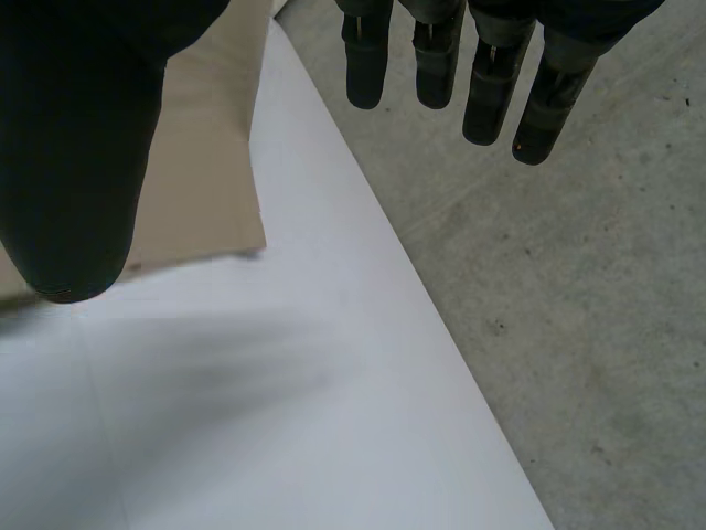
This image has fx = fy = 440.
Which object has the greater depth, the spot at pixel (x=601, y=388) or the spot at pixel (x=279, y=82)?

Looking at the spot at pixel (x=601, y=388) and the spot at pixel (x=279, y=82), the one further back is the spot at pixel (x=279, y=82).

What's the depth to the spot at pixel (x=367, y=175)? Give it in centimeters.

Measured from the camera, the spot at pixel (x=367, y=175) is 79.0 cm away.

Which one is more distant from the lens: the spot at pixel (x=382, y=108) or the spot at pixel (x=531, y=345)?

Comparing the spot at pixel (x=382, y=108) with the spot at pixel (x=531, y=345), the object at greater depth is the spot at pixel (x=382, y=108).

What's the z-distance of the spot at pixel (x=367, y=147) from the camera? Give it in centimeters.

The camera sees the spot at pixel (x=367, y=147) at a depth of 79.3 cm.

How far does the spot at pixel (x=626, y=385) lie from the point of view of this shot? Give it in centimeters.

From where the picture was taken, the spot at pixel (x=626, y=385) is about 55.7 cm away.

